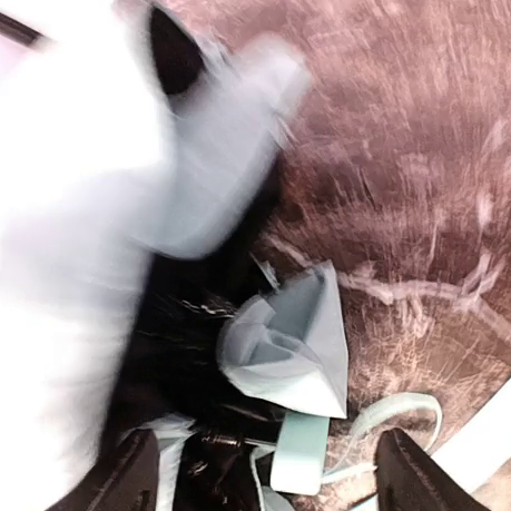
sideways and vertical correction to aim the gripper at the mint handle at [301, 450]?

16 mm to the right / 69 mm down

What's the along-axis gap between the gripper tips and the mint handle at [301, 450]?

about 49 mm

